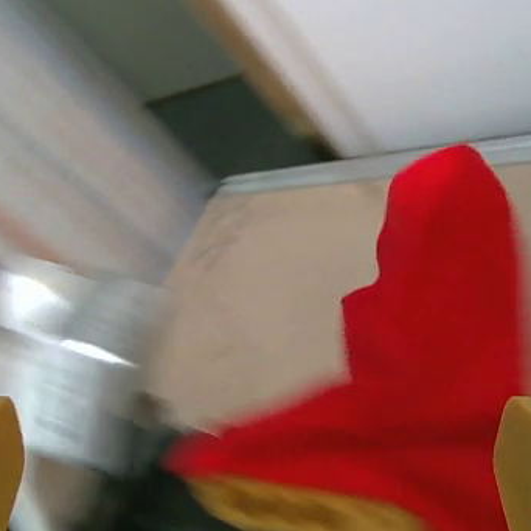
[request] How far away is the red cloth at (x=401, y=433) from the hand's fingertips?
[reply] Approximately 11.7 centimetres
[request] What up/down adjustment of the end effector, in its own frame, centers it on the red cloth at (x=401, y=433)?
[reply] Down 8.0 centimetres
